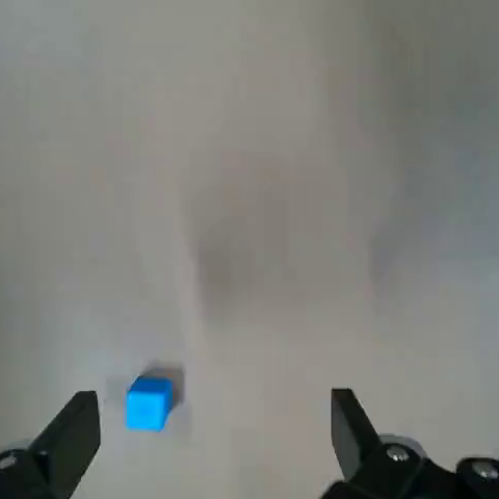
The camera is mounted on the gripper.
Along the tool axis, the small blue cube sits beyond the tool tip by 48mm.
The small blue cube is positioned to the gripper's left.
